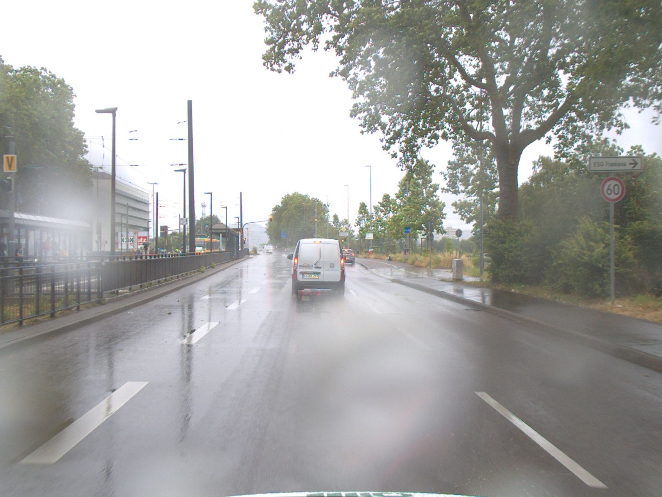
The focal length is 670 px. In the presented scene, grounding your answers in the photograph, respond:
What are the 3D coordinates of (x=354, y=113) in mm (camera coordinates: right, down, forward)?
(1083, -5931, 30819)

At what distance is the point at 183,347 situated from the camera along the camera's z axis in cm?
1014

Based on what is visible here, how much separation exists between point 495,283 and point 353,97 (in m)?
11.6

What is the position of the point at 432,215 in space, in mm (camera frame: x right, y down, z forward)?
(8723, -2655, 57437)

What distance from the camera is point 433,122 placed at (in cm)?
3280

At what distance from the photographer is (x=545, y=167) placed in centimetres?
1656

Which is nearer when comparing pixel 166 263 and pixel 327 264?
pixel 327 264

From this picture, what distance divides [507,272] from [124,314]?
13915 mm

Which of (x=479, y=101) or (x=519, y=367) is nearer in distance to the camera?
(x=519, y=367)

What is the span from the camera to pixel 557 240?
20504mm

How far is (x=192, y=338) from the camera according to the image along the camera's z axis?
35.5 ft

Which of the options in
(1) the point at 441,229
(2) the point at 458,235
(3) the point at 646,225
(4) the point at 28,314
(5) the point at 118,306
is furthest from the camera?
(1) the point at 441,229

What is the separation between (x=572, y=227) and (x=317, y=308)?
7.92 meters

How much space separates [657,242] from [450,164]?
9.50 m

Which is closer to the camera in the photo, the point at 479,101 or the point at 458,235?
the point at 479,101

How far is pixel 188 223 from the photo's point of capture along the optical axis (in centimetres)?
3025

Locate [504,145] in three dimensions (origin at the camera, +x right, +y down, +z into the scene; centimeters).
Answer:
(655, -368, 2518)

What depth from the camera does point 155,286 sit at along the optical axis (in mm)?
21016

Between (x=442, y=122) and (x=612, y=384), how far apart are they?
90.1 feet

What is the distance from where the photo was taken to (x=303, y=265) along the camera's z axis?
68.4 ft

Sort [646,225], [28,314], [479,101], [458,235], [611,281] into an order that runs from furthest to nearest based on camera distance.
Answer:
[458,235] → [479,101] → [646,225] → [611,281] → [28,314]

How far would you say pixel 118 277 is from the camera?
668 inches

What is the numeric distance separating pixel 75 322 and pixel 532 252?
1483 cm
